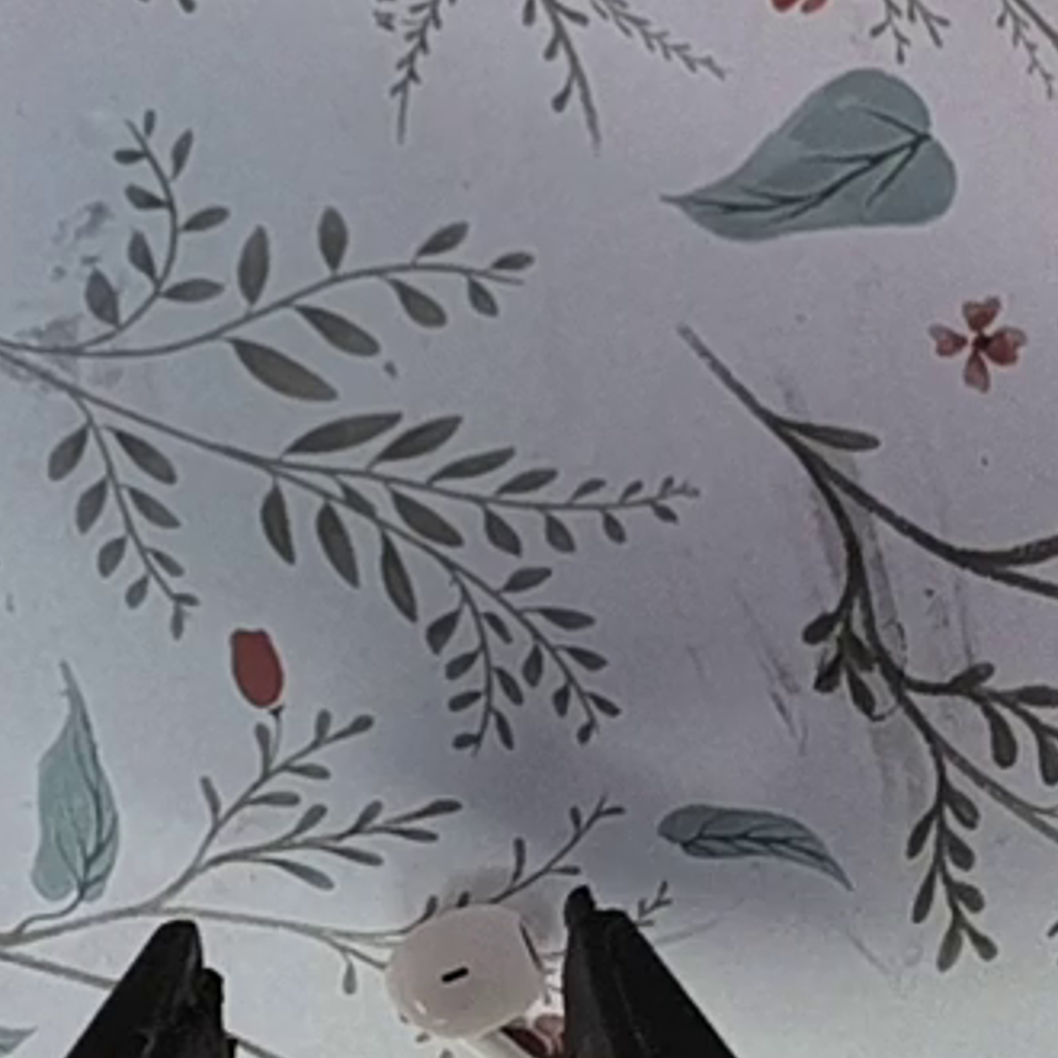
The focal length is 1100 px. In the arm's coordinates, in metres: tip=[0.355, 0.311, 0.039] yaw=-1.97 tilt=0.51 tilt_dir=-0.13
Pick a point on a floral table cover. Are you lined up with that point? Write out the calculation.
Floral table cover: pixel (424, 274)
Where the gripper would land: (427, 858)
Error right in the image: about 0.001 m
Error up in the image: about 0.069 m
Image right, in the arm's axes = (cos(yaw), sin(yaw)) = (cos(-1.97), sin(-1.97)) = (-0.389, -0.921)
Image up, in the arm's axes = (-sin(yaw), cos(yaw)) = (0.921, -0.389)
Move = error right * image right + error up * image up = 0.001 * (-0.389, -0.921) + 0.069 * (0.921, -0.389) = (0.063, -0.028) m
Goal = tip + move = (0.355, 0.311) + (0.063, -0.028) = (0.418, 0.283) m
Length of the move = sqrt(0.063^2 + (-0.028)^2) = 0.069 m
Lined up (within 0.02 m)? 0.069 >= 0.02, so no
